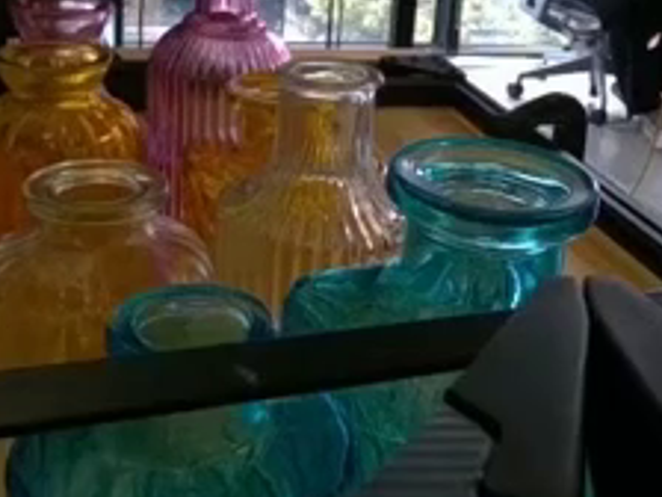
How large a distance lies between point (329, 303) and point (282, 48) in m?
0.22

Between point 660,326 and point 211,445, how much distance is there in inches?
4.65

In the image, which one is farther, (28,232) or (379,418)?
(28,232)

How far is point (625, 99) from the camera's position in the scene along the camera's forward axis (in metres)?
3.38

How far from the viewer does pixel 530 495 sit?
0.06 metres

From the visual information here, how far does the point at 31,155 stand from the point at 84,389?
18.3 cm

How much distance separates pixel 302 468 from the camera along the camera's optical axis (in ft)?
0.63

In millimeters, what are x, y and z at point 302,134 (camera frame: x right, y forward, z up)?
(-7, 284, 33)

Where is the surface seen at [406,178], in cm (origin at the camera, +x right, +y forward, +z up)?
(1.7, 20.8, 1.5)

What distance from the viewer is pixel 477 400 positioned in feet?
0.24

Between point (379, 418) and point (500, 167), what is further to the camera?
point (500, 167)

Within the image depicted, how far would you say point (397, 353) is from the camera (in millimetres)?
180

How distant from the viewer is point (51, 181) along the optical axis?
0.28 m

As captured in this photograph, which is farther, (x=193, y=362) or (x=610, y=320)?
(x=193, y=362)

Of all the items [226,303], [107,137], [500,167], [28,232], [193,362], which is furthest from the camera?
[107,137]

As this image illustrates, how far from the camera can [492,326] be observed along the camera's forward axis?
18.6 centimetres

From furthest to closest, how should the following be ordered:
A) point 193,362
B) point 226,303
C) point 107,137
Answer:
point 107,137 > point 226,303 > point 193,362

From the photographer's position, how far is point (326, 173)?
0.943ft

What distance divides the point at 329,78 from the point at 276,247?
52 mm

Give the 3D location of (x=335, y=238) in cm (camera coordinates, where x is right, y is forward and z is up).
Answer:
(0.2, 27.7, 0.3)

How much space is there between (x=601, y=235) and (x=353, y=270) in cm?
40.3

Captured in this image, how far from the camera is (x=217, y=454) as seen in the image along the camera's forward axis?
0.620 ft

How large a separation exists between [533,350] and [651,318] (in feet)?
0.05
